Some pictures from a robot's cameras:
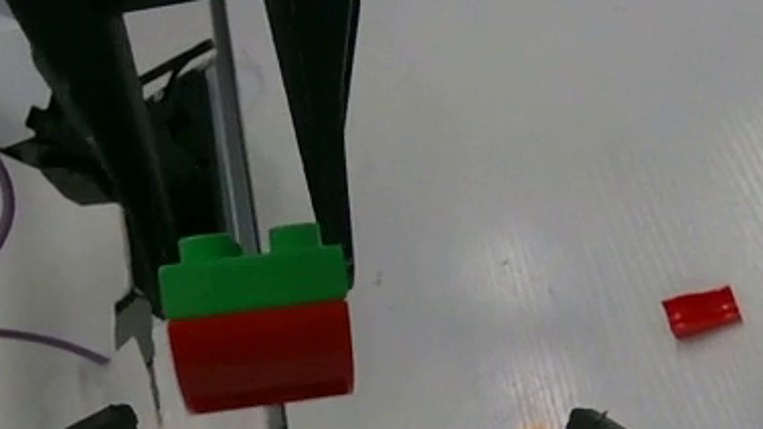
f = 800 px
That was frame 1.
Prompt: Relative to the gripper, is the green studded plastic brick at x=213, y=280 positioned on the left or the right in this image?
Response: Left

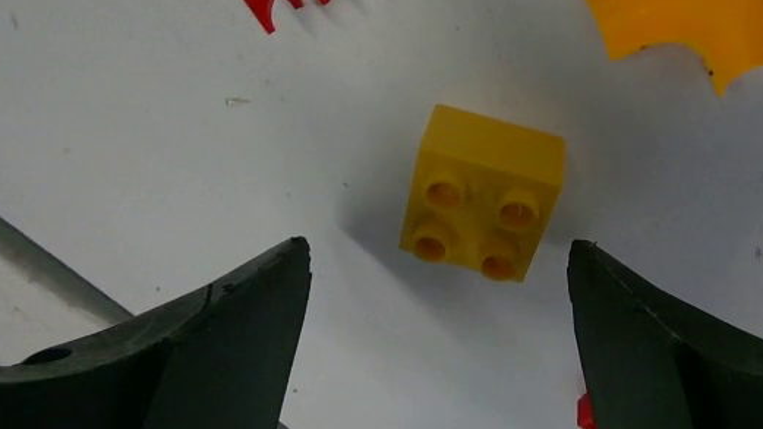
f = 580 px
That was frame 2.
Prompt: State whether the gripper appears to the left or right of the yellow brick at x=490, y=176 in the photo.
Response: Left

